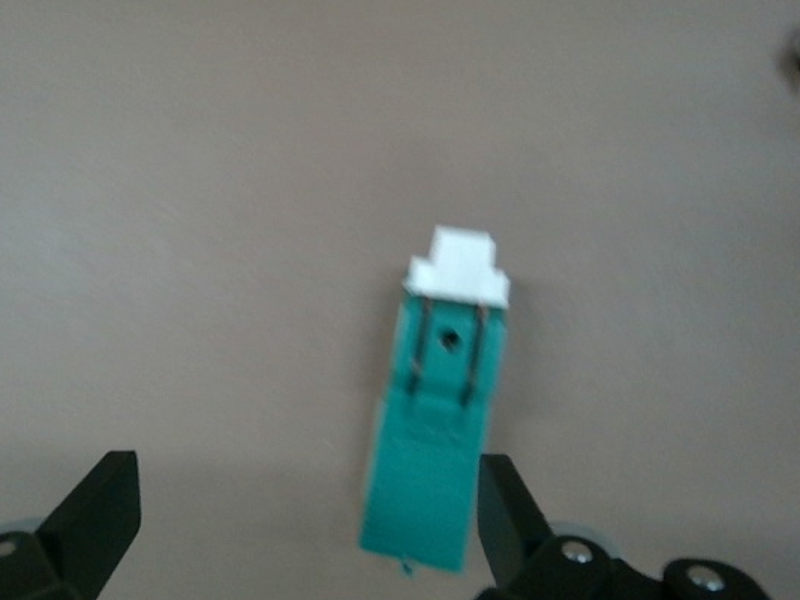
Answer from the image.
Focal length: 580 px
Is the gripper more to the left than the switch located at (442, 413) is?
Yes
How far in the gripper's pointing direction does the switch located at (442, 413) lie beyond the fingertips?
Approximately 7.8 centimetres
